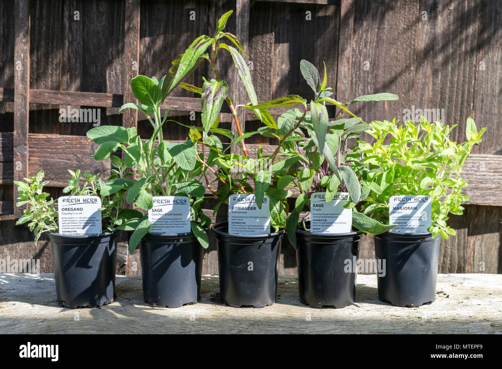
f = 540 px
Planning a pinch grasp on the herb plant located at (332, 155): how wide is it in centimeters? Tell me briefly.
14.5 cm
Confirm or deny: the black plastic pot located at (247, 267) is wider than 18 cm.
no
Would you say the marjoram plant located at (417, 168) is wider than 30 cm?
no
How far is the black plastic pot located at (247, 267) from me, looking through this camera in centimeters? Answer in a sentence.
It's roughly 77.5 cm from the lens.
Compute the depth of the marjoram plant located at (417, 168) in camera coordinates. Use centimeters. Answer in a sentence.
That's 78.3 cm.
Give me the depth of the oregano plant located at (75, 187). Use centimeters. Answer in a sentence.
It's about 79.9 cm away.
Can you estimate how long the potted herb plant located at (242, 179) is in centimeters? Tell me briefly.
around 42.0 cm
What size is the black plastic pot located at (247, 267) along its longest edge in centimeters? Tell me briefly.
Looks like 13.0 cm.
